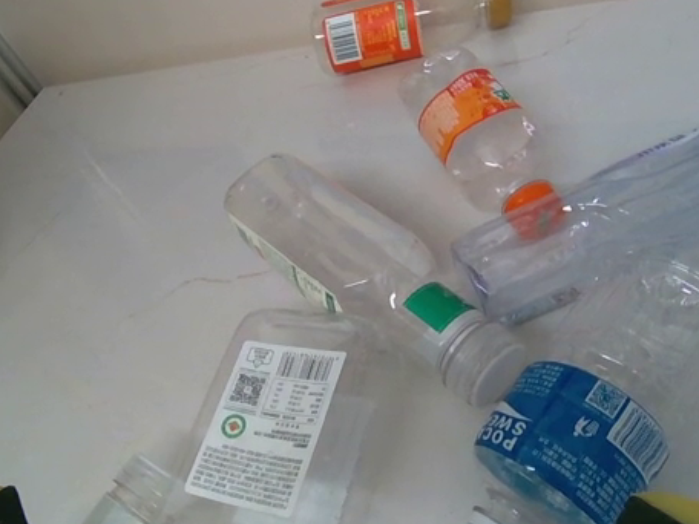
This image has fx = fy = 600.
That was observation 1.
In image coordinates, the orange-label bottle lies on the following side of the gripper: right.
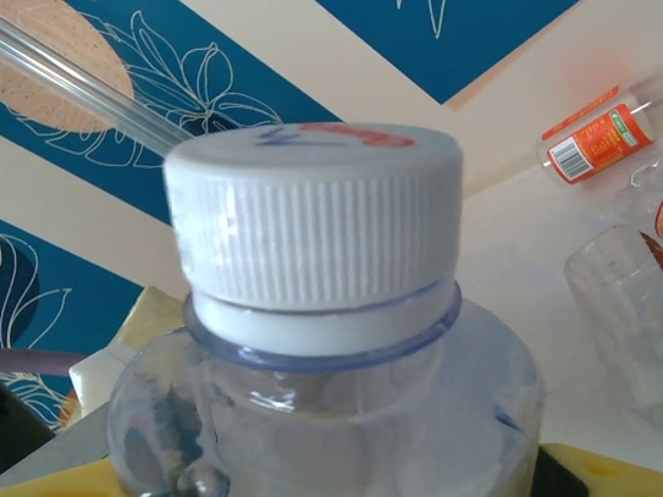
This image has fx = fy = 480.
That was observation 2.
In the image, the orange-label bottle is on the right.
